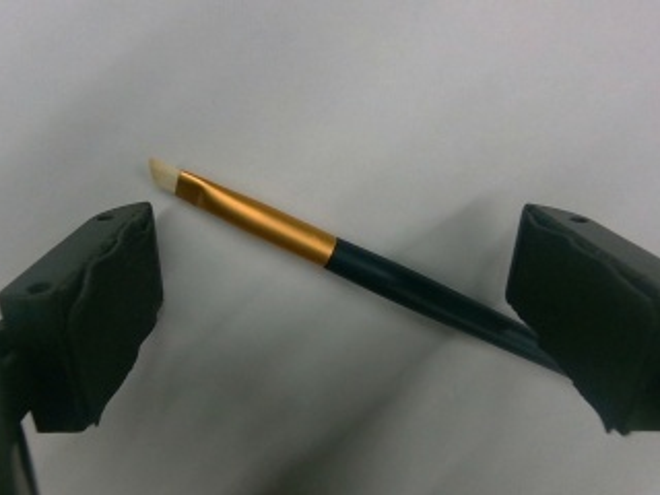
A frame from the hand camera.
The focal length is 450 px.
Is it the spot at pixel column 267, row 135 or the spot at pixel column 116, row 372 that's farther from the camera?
Of the spot at pixel column 267, row 135 and the spot at pixel column 116, row 372, the more distant from the viewpoint is the spot at pixel column 267, row 135.

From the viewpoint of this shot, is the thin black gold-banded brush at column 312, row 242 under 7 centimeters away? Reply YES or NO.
NO

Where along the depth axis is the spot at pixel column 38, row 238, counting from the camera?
Measured from the camera, the spot at pixel column 38, row 238 is 9.5 centimeters away.

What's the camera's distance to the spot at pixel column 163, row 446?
The camera is separated from the spot at pixel column 163, row 446 by 10.3 centimeters.

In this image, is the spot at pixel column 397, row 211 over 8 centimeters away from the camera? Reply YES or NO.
YES

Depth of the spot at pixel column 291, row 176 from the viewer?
The spot at pixel column 291, row 176 is at a depth of 10.2 centimeters.

